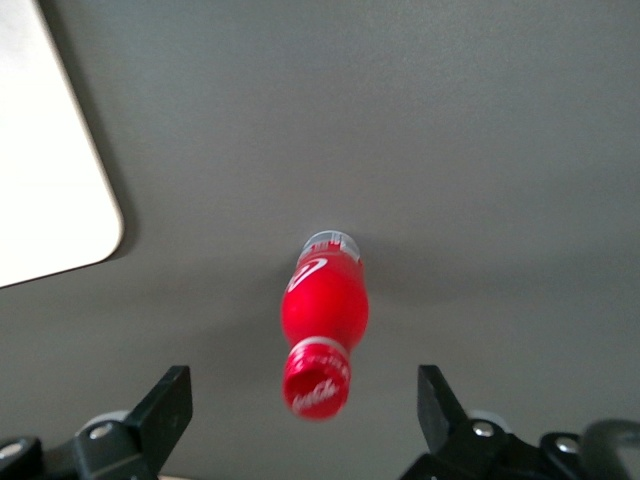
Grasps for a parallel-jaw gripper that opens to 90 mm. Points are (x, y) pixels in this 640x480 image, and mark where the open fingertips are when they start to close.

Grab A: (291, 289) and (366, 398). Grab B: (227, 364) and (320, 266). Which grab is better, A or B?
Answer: A

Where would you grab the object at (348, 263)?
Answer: [[265, 331], [371, 332]]

